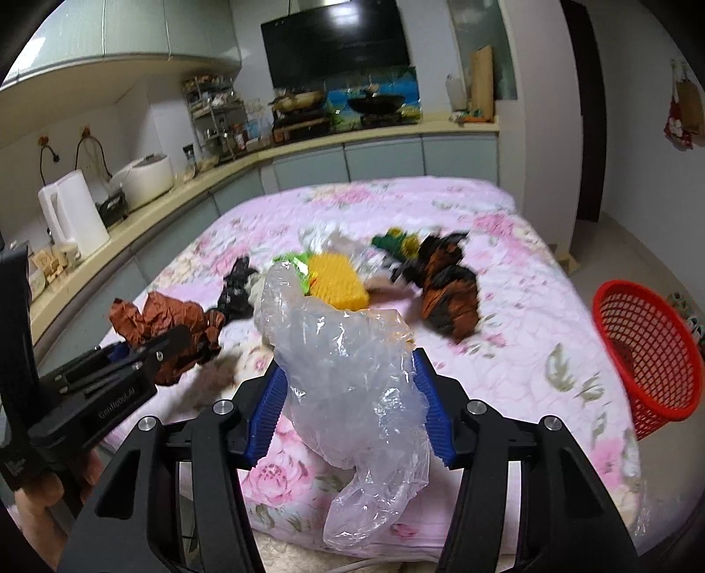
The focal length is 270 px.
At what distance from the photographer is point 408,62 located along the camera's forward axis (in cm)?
115.2

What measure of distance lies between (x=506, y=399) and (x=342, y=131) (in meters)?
1.37

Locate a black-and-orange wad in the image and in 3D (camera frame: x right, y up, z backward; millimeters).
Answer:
(445, 291), at (74, -2, -202)

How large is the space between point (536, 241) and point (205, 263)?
52.7 centimetres

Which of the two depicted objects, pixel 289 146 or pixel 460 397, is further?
pixel 289 146

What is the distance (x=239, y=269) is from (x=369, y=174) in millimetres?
1081

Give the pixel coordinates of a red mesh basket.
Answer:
(648, 353)

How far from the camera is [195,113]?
3.615 feet

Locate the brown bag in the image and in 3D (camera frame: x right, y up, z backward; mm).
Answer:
(168, 318), at (-135, -21, -167)

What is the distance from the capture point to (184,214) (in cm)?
72.6

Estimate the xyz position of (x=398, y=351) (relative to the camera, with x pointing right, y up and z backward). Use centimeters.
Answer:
(1.9, -2.4, -10.4)

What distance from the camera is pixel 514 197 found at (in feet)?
3.29

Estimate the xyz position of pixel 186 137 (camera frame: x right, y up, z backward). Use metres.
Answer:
(-0.900, 0.831, -1.111)

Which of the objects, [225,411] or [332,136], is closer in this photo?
[225,411]

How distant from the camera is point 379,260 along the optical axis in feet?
0.94

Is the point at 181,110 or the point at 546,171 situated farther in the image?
the point at 181,110

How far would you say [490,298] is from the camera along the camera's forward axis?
235mm

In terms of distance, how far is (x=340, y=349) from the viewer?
0.10 meters

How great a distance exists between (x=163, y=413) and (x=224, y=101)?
1693 millimetres

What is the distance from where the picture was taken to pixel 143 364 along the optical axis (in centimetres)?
10.4

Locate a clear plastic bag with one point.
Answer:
[344, 353]
